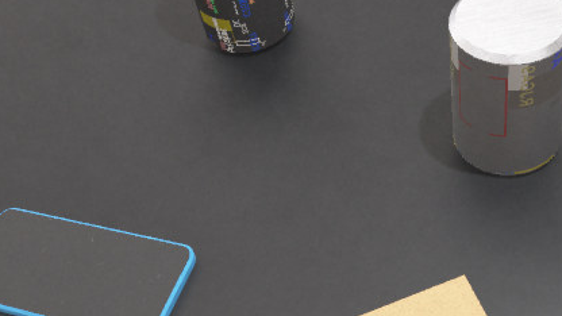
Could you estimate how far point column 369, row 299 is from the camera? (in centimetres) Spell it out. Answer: fifty-two centimetres
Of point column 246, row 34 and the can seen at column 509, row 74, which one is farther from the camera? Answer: point column 246, row 34
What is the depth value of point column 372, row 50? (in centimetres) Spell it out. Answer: sixty-five centimetres
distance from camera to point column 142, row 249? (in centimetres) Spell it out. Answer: fifty-six centimetres
